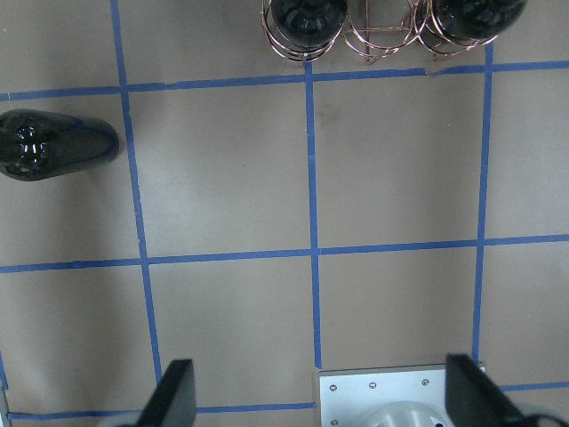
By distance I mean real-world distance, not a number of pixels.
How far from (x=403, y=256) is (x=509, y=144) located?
21.0 centimetres

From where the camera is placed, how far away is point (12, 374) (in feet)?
2.05

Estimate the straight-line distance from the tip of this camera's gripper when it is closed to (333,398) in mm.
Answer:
513

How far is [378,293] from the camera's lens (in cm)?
60.1

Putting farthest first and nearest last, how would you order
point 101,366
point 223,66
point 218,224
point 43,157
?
point 101,366, point 218,224, point 223,66, point 43,157

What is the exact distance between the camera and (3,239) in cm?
57.9

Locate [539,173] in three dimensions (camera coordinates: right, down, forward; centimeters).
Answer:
(34.5, -5.1, 56.7)

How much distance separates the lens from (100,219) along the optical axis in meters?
0.57

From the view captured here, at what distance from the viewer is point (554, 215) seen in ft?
1.90

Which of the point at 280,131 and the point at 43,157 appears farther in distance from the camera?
the point at 280,131

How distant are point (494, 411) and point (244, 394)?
23.01 inches

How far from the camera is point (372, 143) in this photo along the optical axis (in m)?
0.56

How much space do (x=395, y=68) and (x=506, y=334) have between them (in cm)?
42.5

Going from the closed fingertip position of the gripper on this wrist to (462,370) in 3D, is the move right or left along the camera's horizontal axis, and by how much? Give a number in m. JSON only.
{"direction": "right", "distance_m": 0.045}

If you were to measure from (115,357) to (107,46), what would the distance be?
44.3 centimetres

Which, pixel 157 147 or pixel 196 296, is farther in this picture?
pixel 196 296

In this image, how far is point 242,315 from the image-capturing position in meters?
0.61

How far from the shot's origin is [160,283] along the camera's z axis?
59.5 centimetres

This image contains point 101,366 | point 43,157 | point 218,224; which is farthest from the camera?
point 101,366

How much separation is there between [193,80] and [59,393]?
0.52 meters

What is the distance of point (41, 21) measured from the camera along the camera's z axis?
0.52m

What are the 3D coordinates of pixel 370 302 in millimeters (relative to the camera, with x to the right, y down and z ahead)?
(118, 134, 604)

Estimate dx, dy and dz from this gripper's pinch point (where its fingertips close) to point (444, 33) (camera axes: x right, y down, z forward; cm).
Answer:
(15.1, -24.5, 26.8)

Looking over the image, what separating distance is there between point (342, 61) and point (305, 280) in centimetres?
30.5

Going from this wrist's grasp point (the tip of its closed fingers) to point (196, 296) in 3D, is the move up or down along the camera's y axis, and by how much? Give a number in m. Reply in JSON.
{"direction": "down", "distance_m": 0.065}

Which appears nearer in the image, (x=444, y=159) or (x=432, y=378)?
(x=444, y=159)

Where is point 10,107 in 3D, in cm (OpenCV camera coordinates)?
(-37.2, -13.8, 54.3)
